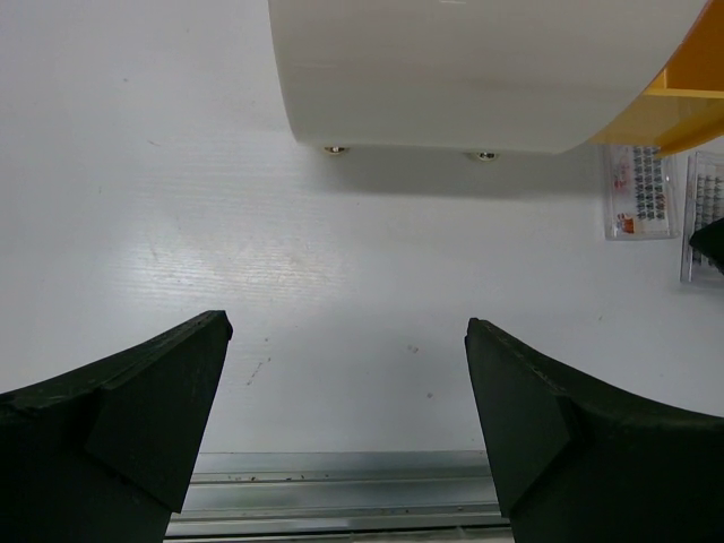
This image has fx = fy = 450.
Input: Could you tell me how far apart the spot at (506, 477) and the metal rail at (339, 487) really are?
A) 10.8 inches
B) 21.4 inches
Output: A
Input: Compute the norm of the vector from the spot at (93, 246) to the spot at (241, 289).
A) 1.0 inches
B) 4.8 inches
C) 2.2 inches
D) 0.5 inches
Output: B
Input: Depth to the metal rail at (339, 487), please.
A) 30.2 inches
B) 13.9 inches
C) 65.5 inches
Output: B
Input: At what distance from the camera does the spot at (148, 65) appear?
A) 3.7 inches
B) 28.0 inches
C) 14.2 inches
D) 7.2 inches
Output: C
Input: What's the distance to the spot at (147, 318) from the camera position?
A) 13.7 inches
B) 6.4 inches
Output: A
